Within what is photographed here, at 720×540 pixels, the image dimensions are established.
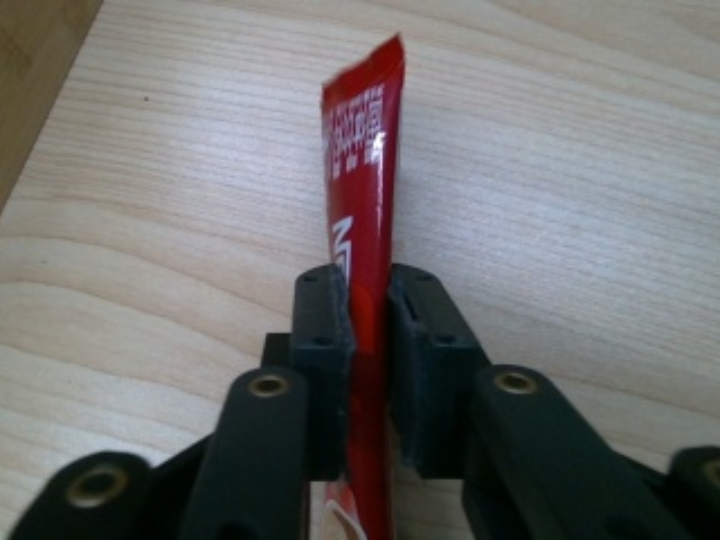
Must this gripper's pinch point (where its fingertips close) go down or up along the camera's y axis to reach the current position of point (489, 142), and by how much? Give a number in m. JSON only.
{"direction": "up", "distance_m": 0.041}

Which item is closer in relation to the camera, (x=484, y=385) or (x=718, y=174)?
(x=484, y=385)

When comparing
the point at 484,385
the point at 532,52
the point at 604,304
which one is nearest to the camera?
the point at 484,385

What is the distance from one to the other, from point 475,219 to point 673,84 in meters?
0.066

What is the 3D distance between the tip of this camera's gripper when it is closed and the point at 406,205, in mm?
33

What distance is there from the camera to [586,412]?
116 millimetres

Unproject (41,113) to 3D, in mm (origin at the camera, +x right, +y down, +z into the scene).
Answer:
(-99, -49, 145)

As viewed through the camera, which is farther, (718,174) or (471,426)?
(718,174)

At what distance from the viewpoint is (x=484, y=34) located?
0.145m

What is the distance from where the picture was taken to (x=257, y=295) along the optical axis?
0.127 metres

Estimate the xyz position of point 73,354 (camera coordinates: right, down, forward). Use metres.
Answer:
(-0.077, 0.023, 0.126)

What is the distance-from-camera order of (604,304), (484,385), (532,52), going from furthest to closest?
(532,52)
(604,304)
(484,385)

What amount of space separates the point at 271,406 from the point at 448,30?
5.02 inches

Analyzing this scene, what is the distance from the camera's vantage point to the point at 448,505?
108 millimetres

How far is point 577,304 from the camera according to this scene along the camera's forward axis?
0.403 ft

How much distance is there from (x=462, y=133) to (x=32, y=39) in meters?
0.127

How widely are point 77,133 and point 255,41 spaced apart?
62 mm

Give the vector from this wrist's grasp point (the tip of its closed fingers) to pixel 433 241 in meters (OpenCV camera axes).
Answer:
(0.019, -0.014, 0.016)

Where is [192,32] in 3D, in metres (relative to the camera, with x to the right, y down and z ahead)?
(-0.054, -0.076, 0.152)

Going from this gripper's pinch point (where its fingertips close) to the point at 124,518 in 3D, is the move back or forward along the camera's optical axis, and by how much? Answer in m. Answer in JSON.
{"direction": "back", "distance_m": 0.064}

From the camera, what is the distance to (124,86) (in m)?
0.148

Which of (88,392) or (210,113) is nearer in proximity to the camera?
(88,392)

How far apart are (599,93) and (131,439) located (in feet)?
0.505

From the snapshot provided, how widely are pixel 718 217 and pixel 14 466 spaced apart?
188 millimetres

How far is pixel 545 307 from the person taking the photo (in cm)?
12.3

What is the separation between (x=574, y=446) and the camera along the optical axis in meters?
0.057

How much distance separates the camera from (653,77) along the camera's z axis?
5.45 inches
